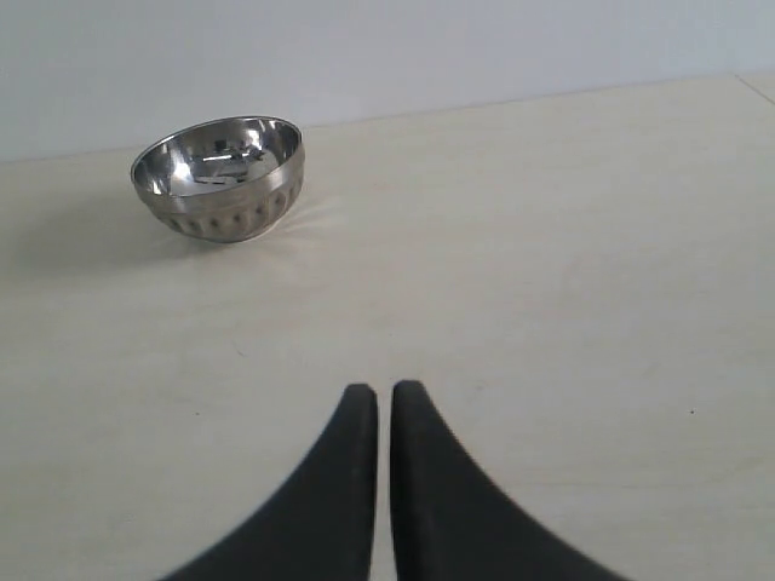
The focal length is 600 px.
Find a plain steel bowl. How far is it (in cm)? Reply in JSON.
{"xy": [216, 200], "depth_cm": 42.4}
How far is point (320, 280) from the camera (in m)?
0.441
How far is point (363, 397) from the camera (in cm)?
11.1
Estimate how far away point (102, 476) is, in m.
0.323
